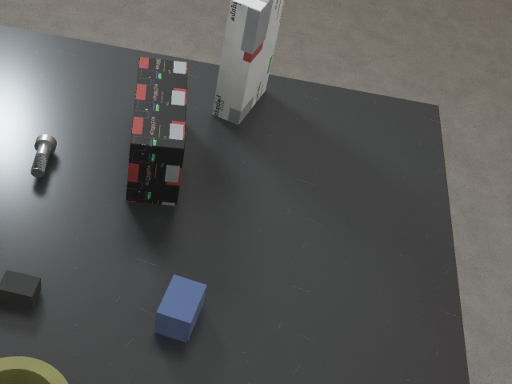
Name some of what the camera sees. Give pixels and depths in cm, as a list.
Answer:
- box [158,132]: 94.4 cm

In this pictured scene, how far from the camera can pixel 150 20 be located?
271.5 cm

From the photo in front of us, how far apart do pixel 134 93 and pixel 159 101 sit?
15.8 centimetres

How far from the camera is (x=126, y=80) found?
3.759 ft

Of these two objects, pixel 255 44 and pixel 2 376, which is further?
pixel 255 44

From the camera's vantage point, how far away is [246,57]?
104.2 cm

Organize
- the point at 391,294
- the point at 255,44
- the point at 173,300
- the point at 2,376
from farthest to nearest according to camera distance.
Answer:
the point at 255,44 → the point at 391,294 → the point at 173,300 → the point at 2,376

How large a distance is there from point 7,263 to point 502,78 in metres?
2.238

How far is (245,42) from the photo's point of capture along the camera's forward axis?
1029 mm

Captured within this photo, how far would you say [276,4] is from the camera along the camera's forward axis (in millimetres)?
1046

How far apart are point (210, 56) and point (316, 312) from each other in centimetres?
181.2

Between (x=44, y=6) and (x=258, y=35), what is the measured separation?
1.827 m

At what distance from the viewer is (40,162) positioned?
3.232ft

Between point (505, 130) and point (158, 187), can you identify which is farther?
point (505, 130)

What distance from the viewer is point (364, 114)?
1178mm

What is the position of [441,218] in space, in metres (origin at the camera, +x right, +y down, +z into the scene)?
(0.231, 0.032, 1.055)

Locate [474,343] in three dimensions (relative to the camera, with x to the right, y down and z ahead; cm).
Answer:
(51.6, 35.9, 200.1)

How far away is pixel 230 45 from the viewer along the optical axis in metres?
1.041
